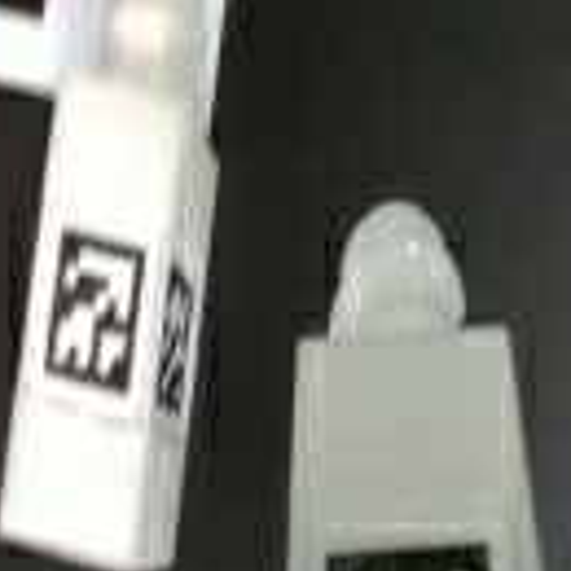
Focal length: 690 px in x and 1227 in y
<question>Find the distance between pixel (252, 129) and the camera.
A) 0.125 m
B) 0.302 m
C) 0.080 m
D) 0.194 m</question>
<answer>D) 0.194 m</answer>
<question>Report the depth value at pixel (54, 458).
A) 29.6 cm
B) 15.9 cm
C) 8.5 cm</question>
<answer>B) 15.9 cm</answer>
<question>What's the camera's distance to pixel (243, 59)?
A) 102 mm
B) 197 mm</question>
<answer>B) 197 mm</answer>
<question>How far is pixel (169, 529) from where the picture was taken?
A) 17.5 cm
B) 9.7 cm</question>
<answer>A) 17.5 cm</answer>
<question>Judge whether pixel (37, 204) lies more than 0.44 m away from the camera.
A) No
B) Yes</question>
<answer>A) No</answer>
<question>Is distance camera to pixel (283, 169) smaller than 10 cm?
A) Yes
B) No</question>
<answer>B) No</answer>
